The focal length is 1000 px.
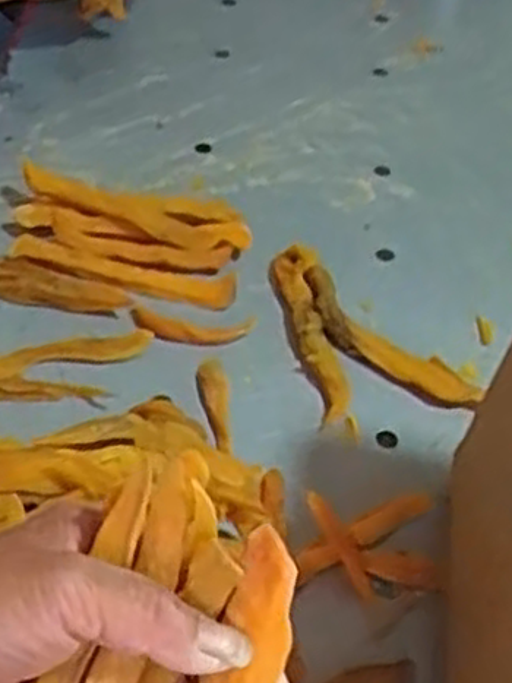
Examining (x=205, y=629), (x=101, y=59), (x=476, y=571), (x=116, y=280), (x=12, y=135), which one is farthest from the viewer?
(x=101, y=59)

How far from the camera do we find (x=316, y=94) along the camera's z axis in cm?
93.6

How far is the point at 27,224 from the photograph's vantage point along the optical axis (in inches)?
29.48

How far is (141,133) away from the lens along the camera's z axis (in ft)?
2.838

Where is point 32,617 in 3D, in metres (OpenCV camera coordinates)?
(-0.068, 0.085, 0.299)

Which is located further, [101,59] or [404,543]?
[101,59]

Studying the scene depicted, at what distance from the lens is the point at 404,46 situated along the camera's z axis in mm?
1026

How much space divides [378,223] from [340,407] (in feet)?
0.693

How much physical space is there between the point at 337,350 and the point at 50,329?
201 millimetres

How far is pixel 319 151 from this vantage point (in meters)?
0.877

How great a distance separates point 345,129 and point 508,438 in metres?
0.426

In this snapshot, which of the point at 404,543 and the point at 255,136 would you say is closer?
the point at 404,543

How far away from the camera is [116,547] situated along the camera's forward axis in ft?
1.079

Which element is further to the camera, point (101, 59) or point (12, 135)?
point (101, 59)

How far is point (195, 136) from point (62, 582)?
2.037 ft

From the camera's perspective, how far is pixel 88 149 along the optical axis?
2.747 ft

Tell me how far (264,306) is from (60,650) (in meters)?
0.452

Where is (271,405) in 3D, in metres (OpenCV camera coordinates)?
(0.010, 0.043, 0.675)

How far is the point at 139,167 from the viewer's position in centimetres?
82.9

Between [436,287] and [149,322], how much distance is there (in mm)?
240

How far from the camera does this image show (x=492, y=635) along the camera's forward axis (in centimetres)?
52.6

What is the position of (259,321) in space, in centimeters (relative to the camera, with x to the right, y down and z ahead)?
(0.2, -1.4, 72.3)

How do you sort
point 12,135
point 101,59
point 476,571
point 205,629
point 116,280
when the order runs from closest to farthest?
point 205,629, point 476,571, point 116,280, point 12,135, point 101,59
